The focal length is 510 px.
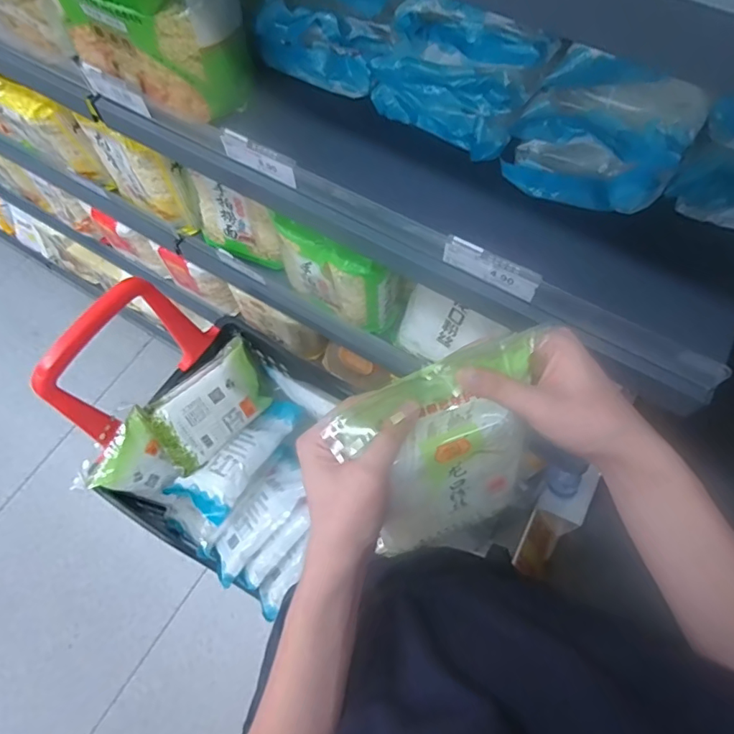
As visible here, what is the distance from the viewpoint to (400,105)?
616 mm

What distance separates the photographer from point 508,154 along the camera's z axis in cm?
58.1

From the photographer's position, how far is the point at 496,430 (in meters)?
0.380

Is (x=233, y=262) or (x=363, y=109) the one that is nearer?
(x=363, y=109)

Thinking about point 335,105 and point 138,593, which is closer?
point 335,105

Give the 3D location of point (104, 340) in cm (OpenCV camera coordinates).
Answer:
(-85.9, -8.8, 165.9)

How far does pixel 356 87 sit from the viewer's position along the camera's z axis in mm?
624

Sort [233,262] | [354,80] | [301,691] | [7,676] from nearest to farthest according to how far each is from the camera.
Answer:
[301,691] → [354,80] → [233,262] → [7,676]

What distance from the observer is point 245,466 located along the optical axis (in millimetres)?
949

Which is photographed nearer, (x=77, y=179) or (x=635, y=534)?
(x=635, y=534)

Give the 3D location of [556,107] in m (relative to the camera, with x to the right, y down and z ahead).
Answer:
(0.201, -0.276, 0.539)

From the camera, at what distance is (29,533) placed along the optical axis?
1.490 meters

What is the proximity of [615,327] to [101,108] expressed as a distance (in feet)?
2.228

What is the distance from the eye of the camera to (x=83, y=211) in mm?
1183

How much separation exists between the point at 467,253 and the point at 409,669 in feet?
1.225

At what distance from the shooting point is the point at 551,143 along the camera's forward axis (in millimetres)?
561

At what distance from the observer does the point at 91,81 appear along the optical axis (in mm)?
636

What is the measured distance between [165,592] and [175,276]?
0.915 m

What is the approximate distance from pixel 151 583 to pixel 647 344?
147.2cm

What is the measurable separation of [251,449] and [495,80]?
2.389ft

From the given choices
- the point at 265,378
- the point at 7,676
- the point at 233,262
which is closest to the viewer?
the point at 233,262

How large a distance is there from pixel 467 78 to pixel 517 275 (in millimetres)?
226

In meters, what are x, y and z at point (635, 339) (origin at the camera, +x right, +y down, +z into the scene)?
(0.267, -0.027, 0.504)
